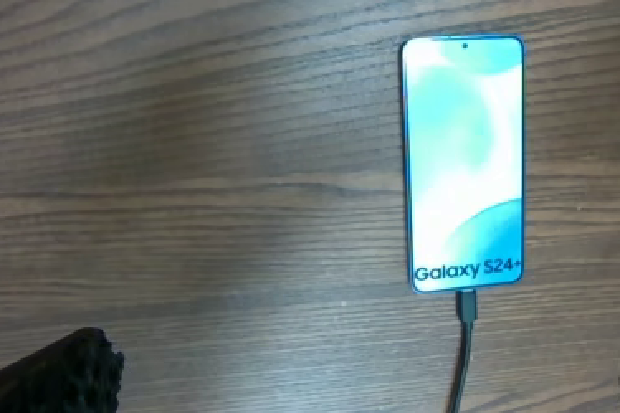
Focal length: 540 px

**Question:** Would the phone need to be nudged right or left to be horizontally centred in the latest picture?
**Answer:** Left.

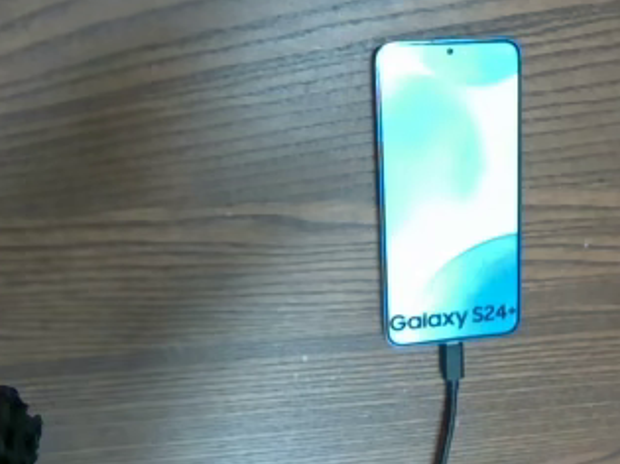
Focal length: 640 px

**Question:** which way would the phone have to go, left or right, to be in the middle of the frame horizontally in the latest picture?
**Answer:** Left.

